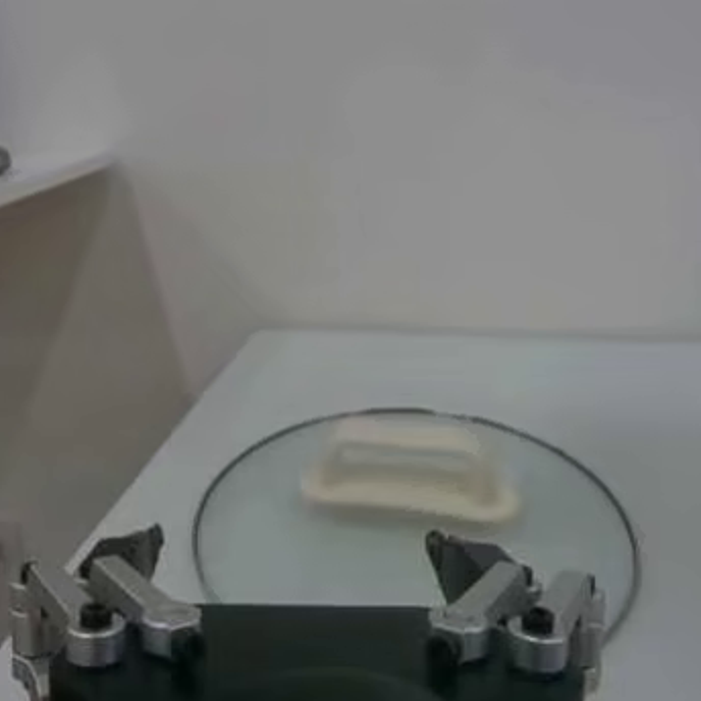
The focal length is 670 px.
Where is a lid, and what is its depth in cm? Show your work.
Location: (284, 551)
Edge pixels: (204, 497), (631, 527)
Size in pixels = √((631 - 204)² + (527 - 497)²) = 428 px
Real size ≈ 28.4 cm
Distance = focal length · real size / size in pixels = 670 · 28.4 / 428 = 44.5 cm
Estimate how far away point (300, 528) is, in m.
0.449
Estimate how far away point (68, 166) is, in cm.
68.0
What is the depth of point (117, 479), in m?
0.959
